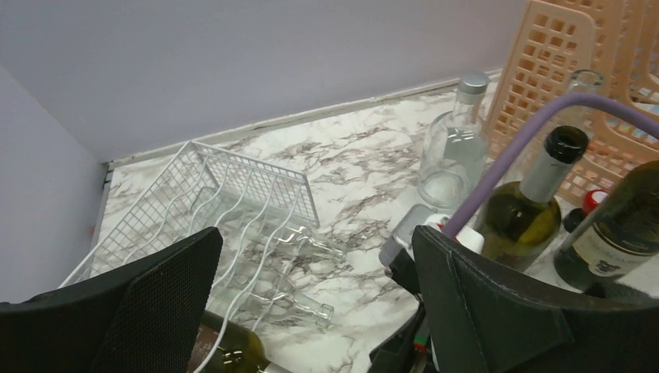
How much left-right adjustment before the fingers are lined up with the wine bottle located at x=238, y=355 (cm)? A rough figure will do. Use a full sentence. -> The left/right displacement of the wine bottle located at x=238, y=355 relative to the tool tip is 10 centimeters left.
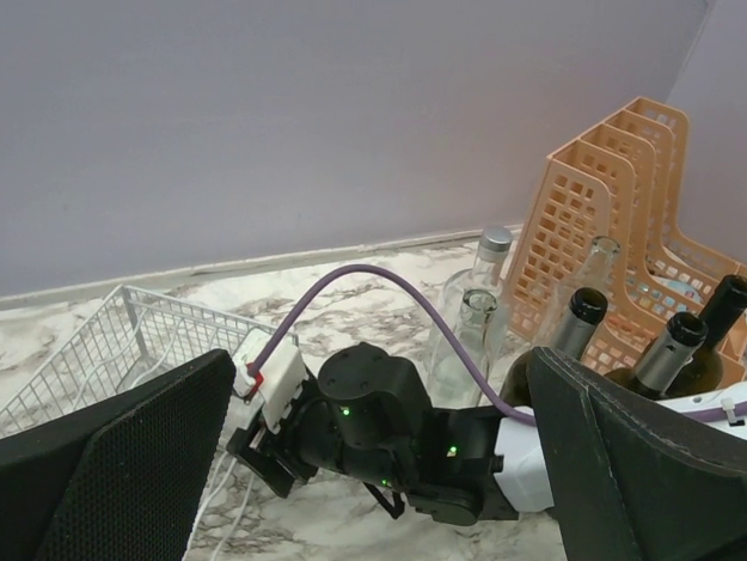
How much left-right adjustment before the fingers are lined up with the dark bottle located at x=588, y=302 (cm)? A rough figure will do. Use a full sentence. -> The left/right displacement of the dark bottle located at x=588, y=302 relative to the tool tip is 15 centimeters right.
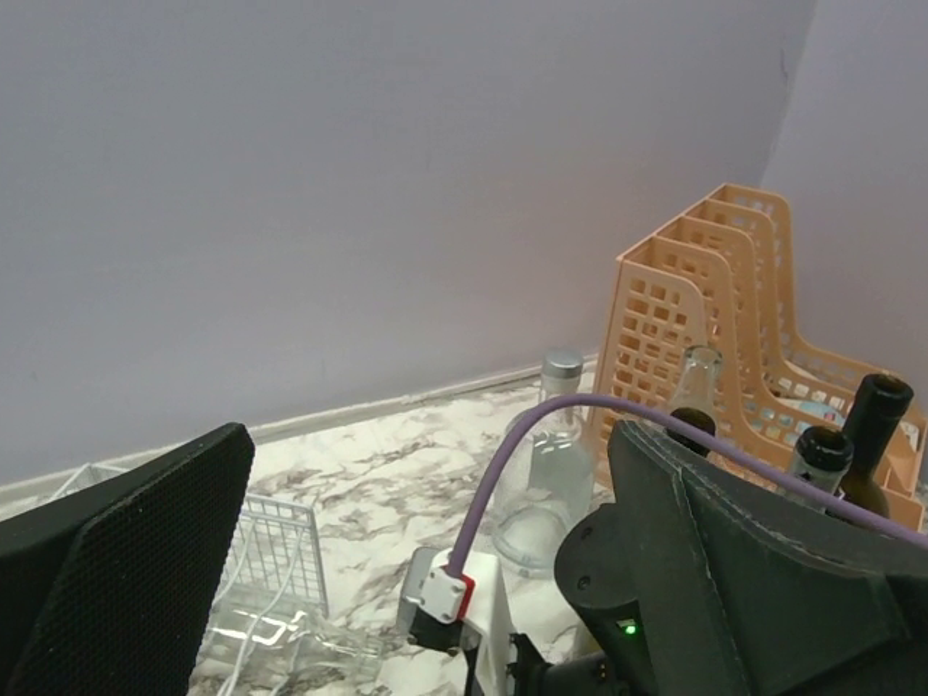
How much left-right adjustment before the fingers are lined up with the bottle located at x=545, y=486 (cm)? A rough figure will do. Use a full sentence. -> The left/right displacement of the bottle located at x=545, y=486 relative to the tool tip is 9 centimeters right.
